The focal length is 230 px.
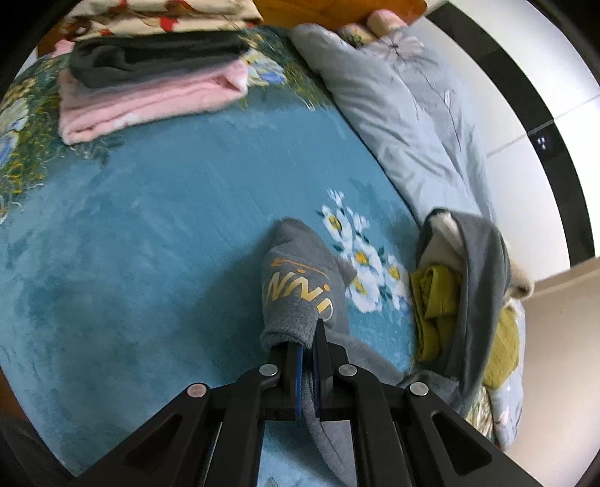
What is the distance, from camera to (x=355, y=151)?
1.348 ft

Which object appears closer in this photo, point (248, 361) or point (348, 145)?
point (248, 361)

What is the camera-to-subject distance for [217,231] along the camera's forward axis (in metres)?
0.229

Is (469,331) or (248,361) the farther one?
(469,331)

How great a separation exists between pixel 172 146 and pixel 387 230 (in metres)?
0.357

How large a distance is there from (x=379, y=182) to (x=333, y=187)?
5.32 inches

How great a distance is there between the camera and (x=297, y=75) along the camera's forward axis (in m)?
0.414

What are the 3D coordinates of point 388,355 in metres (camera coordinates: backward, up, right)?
(-0.298, -0.134, 0.123)

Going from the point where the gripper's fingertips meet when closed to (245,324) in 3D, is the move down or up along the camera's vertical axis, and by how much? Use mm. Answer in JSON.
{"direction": "down", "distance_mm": 26}

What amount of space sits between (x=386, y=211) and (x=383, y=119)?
21.6 cm

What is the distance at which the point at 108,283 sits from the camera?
0.507ft

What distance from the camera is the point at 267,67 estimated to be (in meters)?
0.372

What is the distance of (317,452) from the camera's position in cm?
19.9

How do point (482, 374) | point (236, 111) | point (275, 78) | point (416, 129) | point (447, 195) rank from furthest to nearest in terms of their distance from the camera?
point (447, 195) → point (416, 129) → point (275, 78) → point (236, 111) → point (482, 374)

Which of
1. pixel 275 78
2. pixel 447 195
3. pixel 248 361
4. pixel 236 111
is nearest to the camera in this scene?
pixel 248 361

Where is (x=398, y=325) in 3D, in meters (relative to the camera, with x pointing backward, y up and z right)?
(-0.325, -0.097, 0.146)

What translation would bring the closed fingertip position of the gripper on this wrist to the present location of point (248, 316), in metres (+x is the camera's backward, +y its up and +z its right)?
(-0.089, -0.018, -0.054)

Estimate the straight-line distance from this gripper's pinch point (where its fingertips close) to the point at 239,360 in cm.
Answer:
10.9

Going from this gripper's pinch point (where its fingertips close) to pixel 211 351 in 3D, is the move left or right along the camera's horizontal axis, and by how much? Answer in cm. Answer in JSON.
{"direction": "left", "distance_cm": 8.5}

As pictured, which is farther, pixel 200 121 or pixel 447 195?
pixel 447 195

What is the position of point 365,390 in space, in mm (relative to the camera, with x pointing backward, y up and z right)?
(-64, -41, 20)

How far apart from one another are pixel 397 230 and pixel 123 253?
0.417m

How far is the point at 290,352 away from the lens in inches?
3.52

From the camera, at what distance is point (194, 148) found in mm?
239

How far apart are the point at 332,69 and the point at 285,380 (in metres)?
0.601

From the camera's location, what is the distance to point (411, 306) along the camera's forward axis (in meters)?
0.355

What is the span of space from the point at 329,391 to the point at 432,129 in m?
0.636
